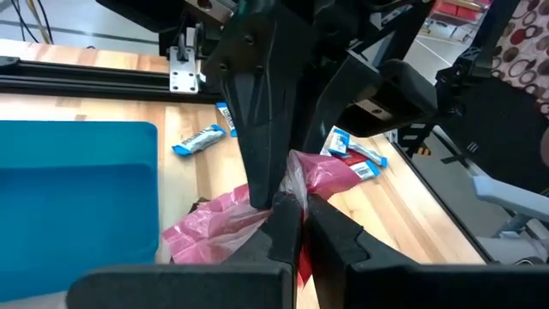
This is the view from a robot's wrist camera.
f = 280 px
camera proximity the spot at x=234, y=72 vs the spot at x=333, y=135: the spot at x=234, y=72
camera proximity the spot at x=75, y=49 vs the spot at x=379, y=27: the spot at x=379, y=27
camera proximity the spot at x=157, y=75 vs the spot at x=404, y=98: the spot at x=404, y=98
